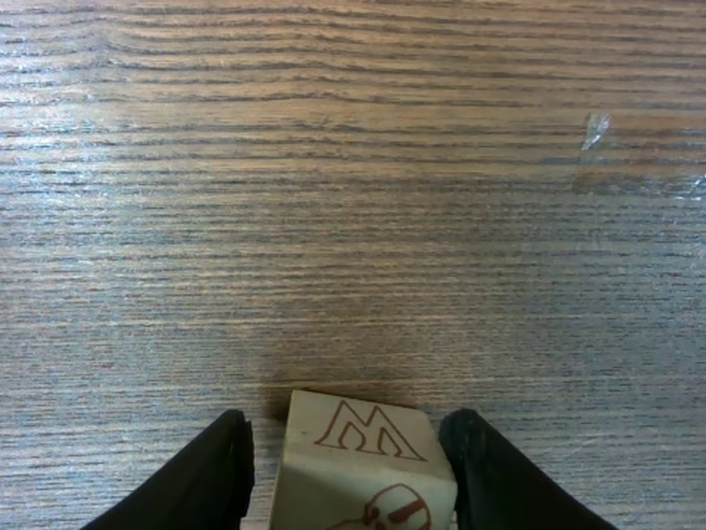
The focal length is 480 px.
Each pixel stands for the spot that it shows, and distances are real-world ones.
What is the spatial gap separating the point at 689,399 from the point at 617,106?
72 millimetres

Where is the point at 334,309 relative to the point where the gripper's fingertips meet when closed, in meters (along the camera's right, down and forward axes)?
(-0.003, -0.024, 0.012)

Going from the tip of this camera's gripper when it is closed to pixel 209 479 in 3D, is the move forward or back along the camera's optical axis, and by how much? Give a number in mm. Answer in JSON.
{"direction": "back", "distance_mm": 24}

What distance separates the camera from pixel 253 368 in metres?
0.108

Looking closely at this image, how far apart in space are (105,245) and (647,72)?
12.5cm

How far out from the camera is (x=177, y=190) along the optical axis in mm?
102

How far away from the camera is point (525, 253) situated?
0.108 meters

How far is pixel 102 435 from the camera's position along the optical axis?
0.108 meters

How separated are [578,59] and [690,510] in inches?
4.48

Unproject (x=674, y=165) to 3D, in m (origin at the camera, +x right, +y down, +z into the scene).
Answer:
(0.073, -0.023, 0.107)

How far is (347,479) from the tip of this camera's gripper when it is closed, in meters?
0.014

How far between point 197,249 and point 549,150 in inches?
3.16

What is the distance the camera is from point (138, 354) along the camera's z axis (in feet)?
0.347

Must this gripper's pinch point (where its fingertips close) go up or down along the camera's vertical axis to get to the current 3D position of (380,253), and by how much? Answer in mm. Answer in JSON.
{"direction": "up", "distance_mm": 36}

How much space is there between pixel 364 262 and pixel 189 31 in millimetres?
61

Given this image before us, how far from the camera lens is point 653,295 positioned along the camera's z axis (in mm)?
111

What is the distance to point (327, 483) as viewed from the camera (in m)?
0.081

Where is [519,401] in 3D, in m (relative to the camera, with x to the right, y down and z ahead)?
(0.039, 0.032, 0.112)

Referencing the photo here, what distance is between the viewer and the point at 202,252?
10.4cm

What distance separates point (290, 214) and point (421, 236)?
2.9cm

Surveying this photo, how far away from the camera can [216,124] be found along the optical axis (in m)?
0.101

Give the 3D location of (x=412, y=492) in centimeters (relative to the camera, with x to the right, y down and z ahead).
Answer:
(1.0, 3.9, 8.2)
